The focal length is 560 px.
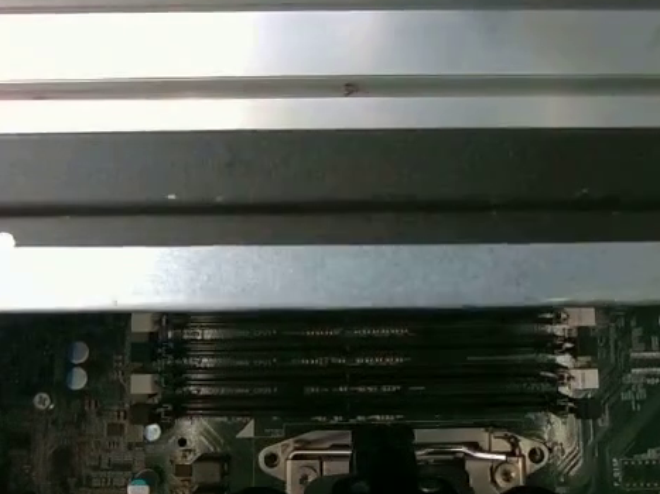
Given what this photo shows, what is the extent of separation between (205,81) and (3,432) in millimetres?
156

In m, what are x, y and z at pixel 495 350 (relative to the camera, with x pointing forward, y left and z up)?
(0.200, -0.059, -0.037)

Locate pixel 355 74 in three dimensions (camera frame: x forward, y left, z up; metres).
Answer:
(0.240, -0.011, 0.075)

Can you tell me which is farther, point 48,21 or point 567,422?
point 48,21

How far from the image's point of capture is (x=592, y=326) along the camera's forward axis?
7.38 inches

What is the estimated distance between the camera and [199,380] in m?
0.20

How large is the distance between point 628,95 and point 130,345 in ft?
0.74

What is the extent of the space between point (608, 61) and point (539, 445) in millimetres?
163

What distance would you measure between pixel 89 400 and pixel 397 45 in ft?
0.61

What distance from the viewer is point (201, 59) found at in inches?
9.49

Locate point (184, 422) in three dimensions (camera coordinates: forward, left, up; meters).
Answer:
(0.202, 0.052, -0.063)

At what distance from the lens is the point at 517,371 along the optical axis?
0.652ft

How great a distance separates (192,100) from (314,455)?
0.15 m

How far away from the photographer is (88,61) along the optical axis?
0.24 meters

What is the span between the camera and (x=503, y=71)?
238 mm

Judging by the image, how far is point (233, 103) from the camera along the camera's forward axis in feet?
0.79

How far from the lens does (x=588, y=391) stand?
186mm

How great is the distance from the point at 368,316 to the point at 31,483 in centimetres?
13.3

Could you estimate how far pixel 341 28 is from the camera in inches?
9.51

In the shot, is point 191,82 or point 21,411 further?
point 191,82

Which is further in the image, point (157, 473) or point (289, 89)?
point (289, 89)
